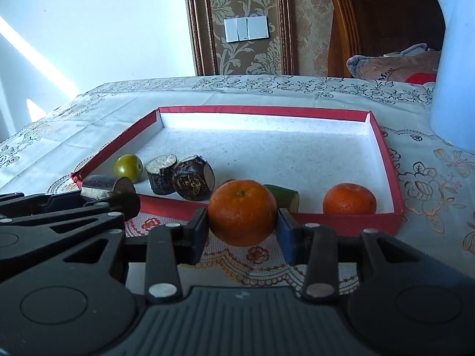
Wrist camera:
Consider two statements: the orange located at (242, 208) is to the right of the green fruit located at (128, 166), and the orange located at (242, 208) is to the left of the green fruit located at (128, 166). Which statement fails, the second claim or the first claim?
The second claim.
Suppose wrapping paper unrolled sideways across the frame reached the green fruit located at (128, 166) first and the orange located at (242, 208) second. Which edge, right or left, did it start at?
Left.
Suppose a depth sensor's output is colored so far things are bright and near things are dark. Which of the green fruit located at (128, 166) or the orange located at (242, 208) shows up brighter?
The green fruit.
